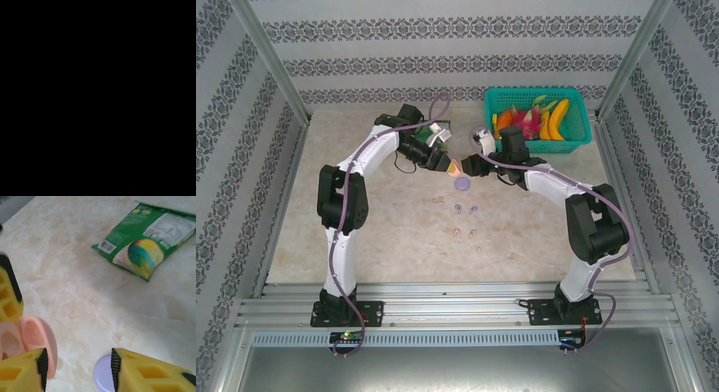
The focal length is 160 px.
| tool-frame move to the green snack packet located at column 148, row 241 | right: 0.115 m, up: 0.038 m and forward: 0.207 m |
